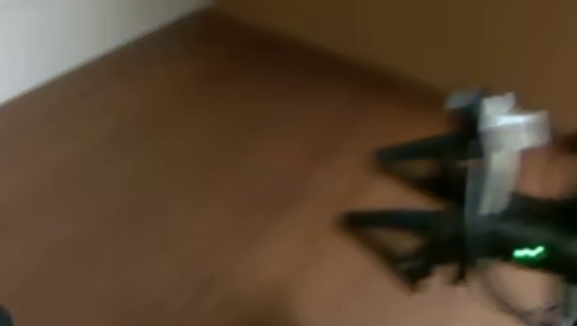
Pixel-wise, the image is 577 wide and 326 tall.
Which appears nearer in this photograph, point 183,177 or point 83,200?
point 83,200

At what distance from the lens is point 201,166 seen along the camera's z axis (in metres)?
0.751

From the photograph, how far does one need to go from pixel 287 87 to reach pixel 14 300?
1.807ft

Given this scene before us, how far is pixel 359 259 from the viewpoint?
2.150 feet

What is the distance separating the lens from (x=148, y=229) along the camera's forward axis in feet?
2.116

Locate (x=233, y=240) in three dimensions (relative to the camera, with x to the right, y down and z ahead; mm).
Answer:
(-62, 87, 652)

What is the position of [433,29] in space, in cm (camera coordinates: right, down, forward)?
(24.8, -22.8, 96.1)

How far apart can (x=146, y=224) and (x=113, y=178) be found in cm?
9.3

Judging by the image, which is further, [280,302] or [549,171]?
[549,171]

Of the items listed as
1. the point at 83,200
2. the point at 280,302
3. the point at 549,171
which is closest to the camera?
the point at 280,302

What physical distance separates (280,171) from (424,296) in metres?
0.251

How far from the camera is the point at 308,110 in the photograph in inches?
35.67

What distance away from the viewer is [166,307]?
56.5 centimetres

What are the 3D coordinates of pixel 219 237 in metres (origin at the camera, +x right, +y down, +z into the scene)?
(-0.078, 0.083, 0.651)

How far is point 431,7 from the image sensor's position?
3.099ft

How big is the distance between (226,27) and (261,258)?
0.615 m

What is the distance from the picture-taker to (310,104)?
36.29 inches

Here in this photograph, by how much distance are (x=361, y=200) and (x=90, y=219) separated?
1.084ft

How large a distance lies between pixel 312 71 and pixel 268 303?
531 mm

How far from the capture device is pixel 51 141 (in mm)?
745

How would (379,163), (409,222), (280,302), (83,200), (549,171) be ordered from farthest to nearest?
(549,171) → (83,200) → (280,302) → (379,163) → (409,222)

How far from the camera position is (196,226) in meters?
0.661

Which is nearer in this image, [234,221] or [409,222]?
[409,222]
